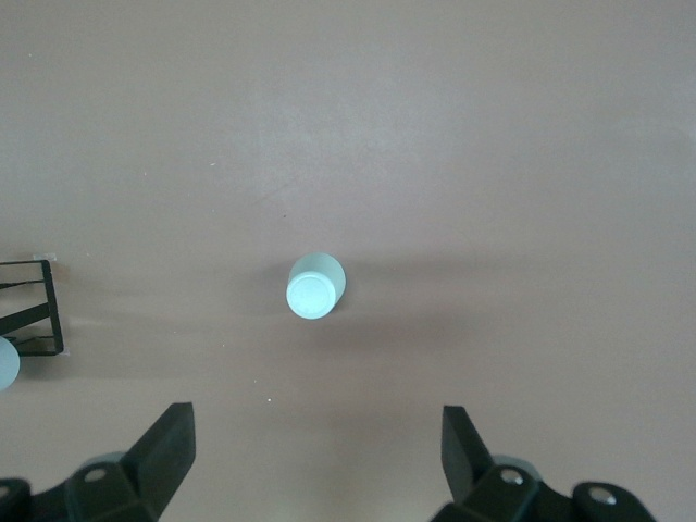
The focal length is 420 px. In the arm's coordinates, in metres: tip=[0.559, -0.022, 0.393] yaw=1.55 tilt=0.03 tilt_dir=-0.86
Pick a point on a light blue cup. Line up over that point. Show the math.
Light blue cup: pixel (318, 276)
Going straight down, the gripper lands at: (346, 267)
Offset right in the image: about -0.029 m
Offset up in the image: about 0.003 m
Image right, in the arm's axes = (cos(yaw), sin(yaw)) = (cos(1.55), sin(1.55)) = (0.021, 1.000)
Image up, in the arm's axes = (-sin(yaw), cos(yaw)) = (-1.000, 0.021)
Move = offset right * image right + offset up * image up = -0.029 * (0.021, 1.000) + 0.003 * (-1.000, 0.021) = (-0.004, -0.029) m
New position = tip + move = (0.559, -0.022) + (-0.004, -0.029) = (0.555, -0.051) m
Length of the move = sqrt((-0.004)^2 + (-0.029)^2) = 0.029 m
Lined up before moving (within 0.02 m)? 0.029 >= 0.02, so no
